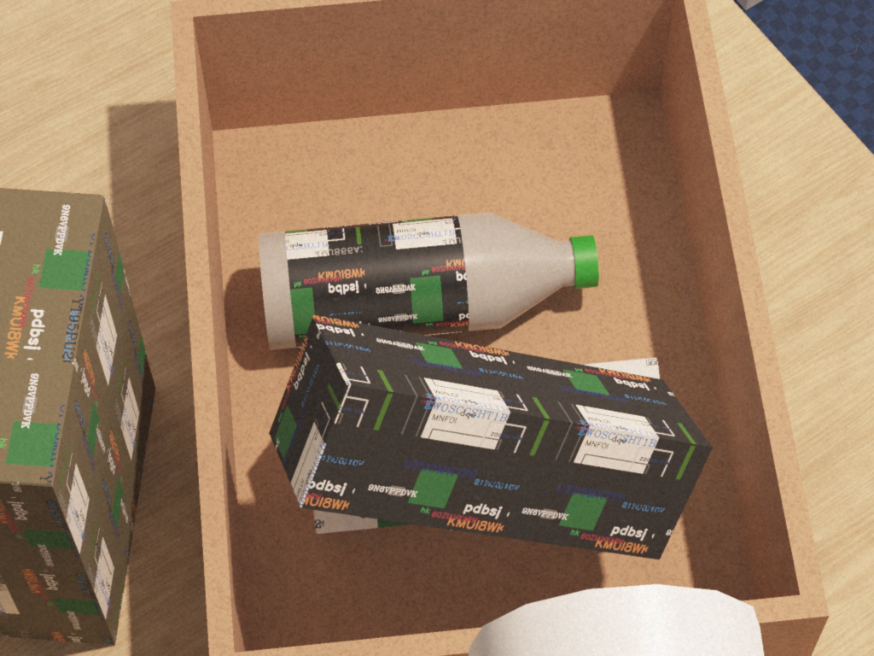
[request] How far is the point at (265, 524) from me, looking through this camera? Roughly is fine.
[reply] Roughly 1.2 metres.
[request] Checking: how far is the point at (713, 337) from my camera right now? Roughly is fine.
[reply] About 1.2 metres from the camera.
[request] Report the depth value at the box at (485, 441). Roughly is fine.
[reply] It's 1.0 metres away.
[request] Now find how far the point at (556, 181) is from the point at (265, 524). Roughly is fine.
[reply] Around 0.3 metres.
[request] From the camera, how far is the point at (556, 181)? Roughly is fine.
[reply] About 1.3 metres.
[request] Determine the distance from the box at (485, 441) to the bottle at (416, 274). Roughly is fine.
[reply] I get 0.2 metres.
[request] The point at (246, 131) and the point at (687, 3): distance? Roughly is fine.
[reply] About 0.3 metres.
